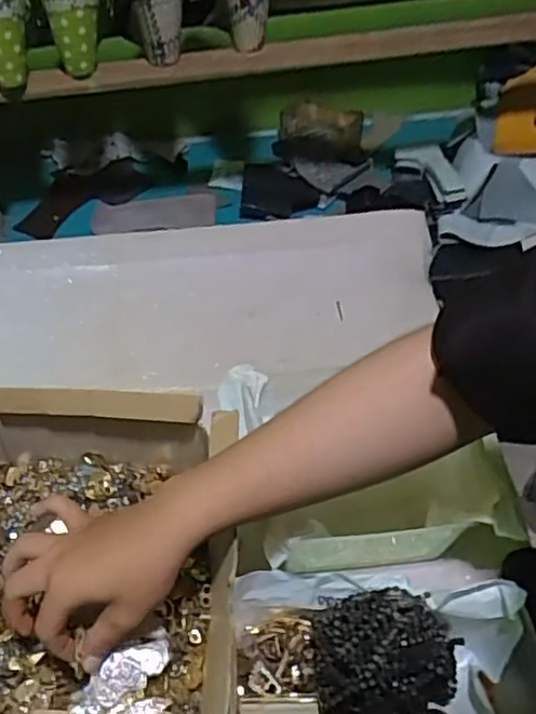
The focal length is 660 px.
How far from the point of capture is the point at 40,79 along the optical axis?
80.4cm

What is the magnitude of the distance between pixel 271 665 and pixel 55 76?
71.3cm

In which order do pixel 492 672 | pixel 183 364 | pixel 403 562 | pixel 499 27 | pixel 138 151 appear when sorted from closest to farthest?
pixel 492 672 → pixel 403 562 → pixel 183 364 → pixel 499 27 → pixel 138 151

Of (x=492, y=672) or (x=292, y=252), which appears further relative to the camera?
(x=292, y=252)

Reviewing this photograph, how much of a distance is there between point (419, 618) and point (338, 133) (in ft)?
2.872

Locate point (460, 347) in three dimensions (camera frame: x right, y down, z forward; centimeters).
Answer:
(9.5, -0.1, 37.0)

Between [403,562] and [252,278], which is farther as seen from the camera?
[252,278]

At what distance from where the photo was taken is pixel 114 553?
1.231 ft

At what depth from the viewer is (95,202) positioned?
1.066m

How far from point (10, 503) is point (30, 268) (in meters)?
0.323

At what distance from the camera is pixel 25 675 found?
418 mm

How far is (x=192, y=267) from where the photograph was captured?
0.761 m

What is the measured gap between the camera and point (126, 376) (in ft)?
2.179

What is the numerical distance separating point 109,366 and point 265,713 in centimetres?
39.1

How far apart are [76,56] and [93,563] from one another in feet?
2.074

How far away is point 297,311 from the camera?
736 mm

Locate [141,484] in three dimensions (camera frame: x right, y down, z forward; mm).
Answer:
(-105, 105, 534)

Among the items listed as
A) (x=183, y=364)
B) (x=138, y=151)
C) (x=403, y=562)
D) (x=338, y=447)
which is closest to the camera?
(x=338, y=447)

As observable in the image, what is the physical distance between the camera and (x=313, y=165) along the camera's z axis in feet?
3.654

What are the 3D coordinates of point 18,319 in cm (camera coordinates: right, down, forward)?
(-26.5, -4.1, 69.3)

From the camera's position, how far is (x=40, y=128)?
111.5 cm

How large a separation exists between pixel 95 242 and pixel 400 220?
1.118ft

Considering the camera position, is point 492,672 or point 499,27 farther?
point 499,27
